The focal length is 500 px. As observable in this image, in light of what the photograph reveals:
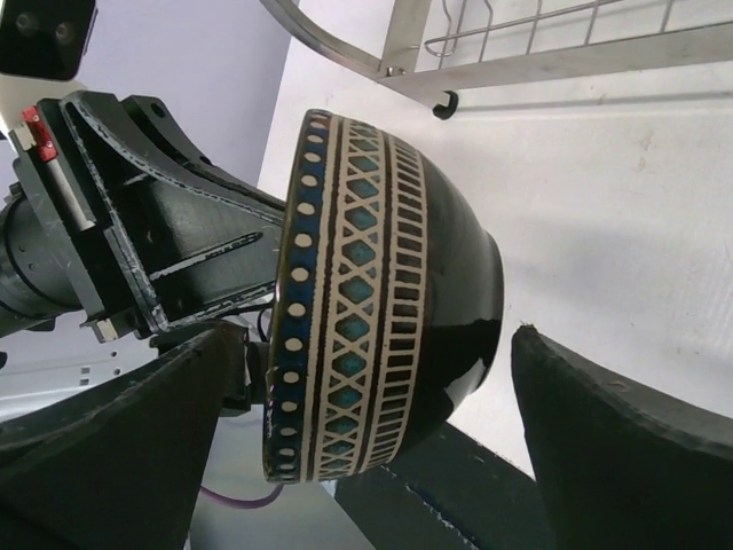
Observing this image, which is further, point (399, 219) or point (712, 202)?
point (712, 202)

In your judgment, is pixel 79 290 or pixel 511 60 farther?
pixel 511 60

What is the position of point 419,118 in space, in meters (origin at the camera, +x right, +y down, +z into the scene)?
(0.047, -0.141, 0.438)

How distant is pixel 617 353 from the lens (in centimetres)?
26.4

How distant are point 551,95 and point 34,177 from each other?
29.6cm

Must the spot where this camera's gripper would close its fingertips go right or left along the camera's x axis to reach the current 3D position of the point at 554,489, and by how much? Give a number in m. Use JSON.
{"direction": "right", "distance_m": 0.044}

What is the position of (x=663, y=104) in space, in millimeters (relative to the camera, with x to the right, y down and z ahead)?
(161, -92, 262)

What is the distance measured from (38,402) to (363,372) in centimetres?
43.1

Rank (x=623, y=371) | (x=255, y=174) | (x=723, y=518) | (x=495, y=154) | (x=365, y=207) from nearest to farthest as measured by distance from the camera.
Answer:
(x=723, y=518) → (x=365, y=207) → (x=623, y=371) → (x=495, y=154) → (x=255, y=174)

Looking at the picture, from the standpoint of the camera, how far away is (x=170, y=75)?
0.693 m

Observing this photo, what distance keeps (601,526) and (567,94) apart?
29.1 cm

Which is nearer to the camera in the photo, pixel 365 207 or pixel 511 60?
pixel 365 207

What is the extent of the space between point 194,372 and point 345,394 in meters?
0.037

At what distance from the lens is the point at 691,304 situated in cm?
23.8

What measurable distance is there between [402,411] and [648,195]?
0.210 metres

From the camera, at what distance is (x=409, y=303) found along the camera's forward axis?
4.83 inches

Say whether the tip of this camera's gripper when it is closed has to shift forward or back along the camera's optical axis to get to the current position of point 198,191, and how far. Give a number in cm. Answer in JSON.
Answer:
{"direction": "forward", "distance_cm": 5.1}

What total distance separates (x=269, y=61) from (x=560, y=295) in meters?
0.643

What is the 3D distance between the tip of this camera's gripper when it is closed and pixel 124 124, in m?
0.136

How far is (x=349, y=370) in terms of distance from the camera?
0.388ft

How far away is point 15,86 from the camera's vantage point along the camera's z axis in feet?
0.645

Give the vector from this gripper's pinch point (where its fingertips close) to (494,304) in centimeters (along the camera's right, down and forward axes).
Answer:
(3.9, -0.8, 0.0)

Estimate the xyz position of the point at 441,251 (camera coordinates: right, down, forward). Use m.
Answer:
(0.020, -0.007, 0.132)

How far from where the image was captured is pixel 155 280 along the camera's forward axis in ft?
0.673

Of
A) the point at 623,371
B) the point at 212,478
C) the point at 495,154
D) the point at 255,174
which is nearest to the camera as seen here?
the point at 623,371

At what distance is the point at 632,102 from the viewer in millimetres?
276

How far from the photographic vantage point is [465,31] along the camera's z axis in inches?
15.76
